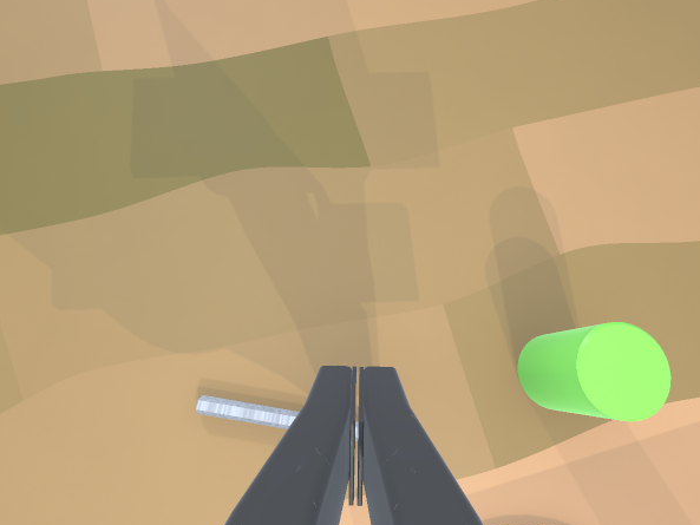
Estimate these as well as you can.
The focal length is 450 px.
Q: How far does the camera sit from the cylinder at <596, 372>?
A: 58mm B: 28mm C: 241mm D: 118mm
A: D
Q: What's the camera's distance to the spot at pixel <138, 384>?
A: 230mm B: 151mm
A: B
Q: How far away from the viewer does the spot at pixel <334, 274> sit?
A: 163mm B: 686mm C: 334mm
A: A
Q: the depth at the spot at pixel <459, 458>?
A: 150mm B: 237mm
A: A
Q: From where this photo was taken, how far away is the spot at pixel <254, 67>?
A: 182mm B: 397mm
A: A
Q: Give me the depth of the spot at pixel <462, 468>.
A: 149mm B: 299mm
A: A
